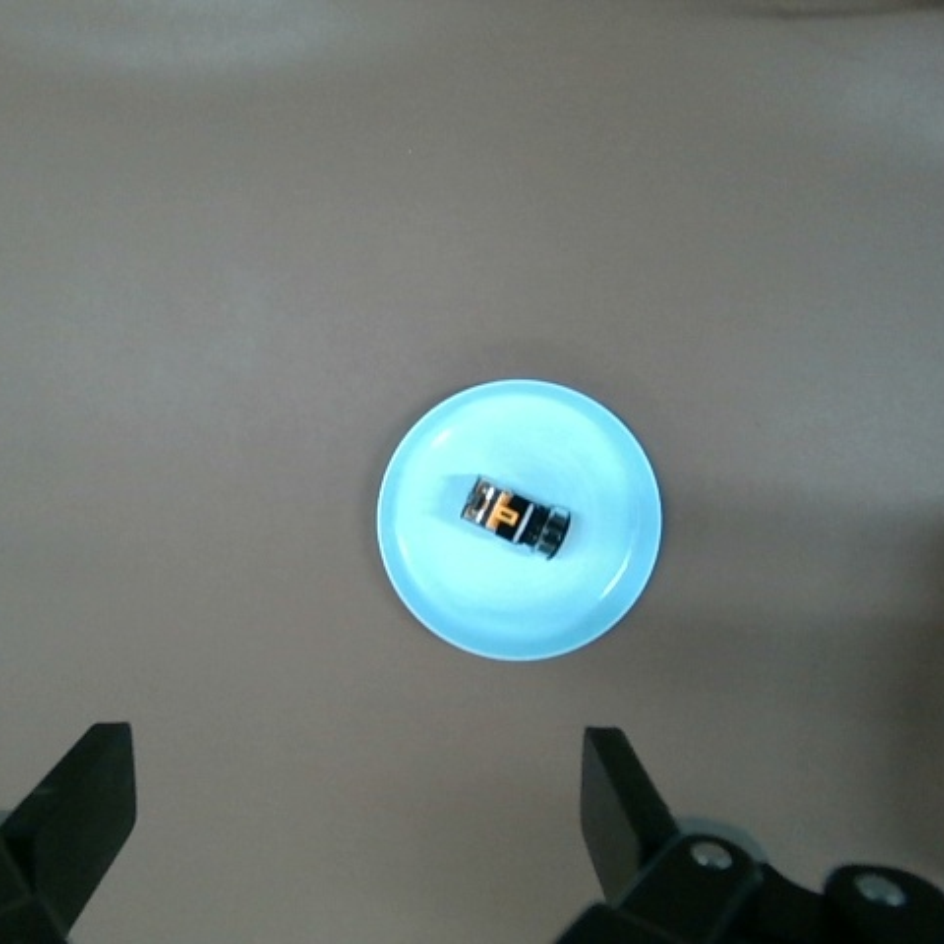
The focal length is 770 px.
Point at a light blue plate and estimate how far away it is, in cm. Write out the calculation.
Position in the image: (502, 600)
Edge pixels: (378, 520), (659, 520)
Apparent size = 659 - 378 = 281 px
Real size ≈ 18.5 cm
Depth = focal length * real size / apparent size = 770 * 18.5 / 281 = 50.7 cm
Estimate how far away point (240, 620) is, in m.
0.542
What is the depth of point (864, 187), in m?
0.486
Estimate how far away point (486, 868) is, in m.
0.536
